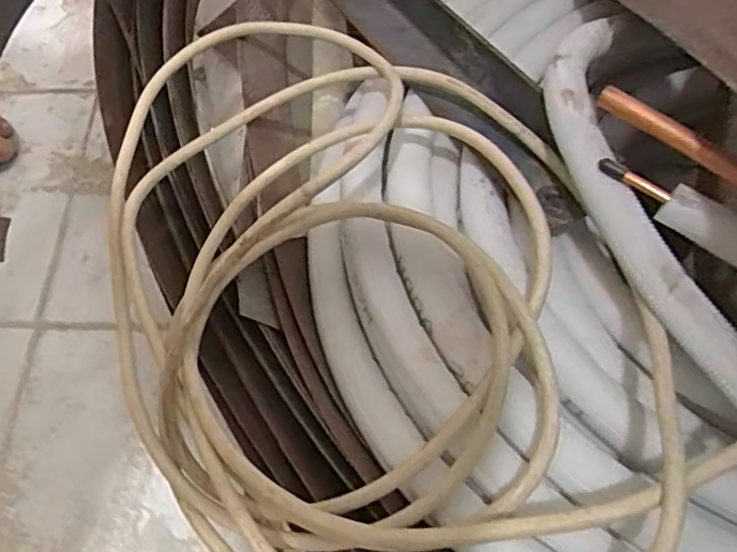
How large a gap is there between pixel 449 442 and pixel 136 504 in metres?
0.30

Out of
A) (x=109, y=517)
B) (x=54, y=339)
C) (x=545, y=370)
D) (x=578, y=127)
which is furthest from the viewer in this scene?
(x=54, y=339)

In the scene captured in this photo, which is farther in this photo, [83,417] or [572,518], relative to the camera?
[83,417]

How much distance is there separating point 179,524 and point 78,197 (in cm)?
35.9

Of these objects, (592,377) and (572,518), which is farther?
(592,377)

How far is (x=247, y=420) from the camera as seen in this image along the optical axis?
16.98 inches

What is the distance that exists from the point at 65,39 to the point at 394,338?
0.62m

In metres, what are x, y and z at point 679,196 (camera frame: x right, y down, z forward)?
(0.179, -0.047, 0.366)

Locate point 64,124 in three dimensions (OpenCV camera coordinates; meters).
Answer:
(-0.361, -0.181, 0.697)

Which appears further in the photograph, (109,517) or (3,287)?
(3,287)

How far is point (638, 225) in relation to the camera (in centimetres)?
37.9

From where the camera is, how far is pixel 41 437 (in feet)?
1.80

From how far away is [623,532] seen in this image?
36.9 cm

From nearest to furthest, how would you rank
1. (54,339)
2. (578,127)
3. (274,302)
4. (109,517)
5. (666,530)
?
(666,530) → (578,127) → (274,302) → (109,517) → (54,339)

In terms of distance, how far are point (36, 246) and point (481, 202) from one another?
1.535ft

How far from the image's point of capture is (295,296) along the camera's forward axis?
473 millimetres

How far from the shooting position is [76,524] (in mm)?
519

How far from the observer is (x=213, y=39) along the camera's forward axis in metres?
0.50

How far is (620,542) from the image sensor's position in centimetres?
36.7

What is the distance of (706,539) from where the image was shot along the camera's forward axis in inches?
14.69

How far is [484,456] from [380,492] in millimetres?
67

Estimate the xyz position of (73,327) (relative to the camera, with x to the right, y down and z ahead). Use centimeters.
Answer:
(-29.1, 5.0, 58.9)

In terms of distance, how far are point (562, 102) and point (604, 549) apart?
0.894 feet
